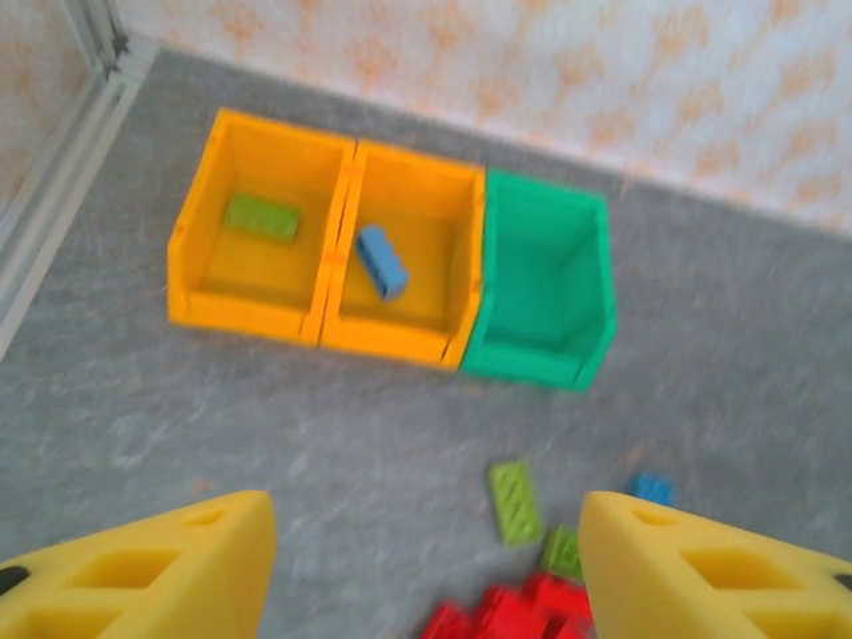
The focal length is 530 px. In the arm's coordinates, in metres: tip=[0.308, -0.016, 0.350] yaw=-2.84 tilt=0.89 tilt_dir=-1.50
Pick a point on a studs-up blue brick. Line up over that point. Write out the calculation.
Studs-up blue brick: at (377, 253)
Where the gripper would land: (316, 539)
Gap right in the picture: about 0.037 m
Gap up in the picture: about 0.239 m
Picture right, in the arm's axes = (cos(yaw), sin(yaw)) = (cos(-2.84), sin(-2.84)) = (-0.955, -0.297)
Picture up, in the arm's axes = (-sin(yaw), cos(yaw)) = (0.297, -0.955)
Move = gap right * picture right + gap up * picture up = 0.037 * (-0.955, -0.297) + 0.239 * (0.297, -0.955) = (0.036, -0.239) m
Target = tip + move = (0.308, -0.016) + (0.036, -0.239) = (0.344, -0.255) m
Distance to move = sqrt(0.036^2 + (-0.239)^2) = 0.242 m
Already lined up (within 0.02 m)? 0.242 >= 0.02, so no
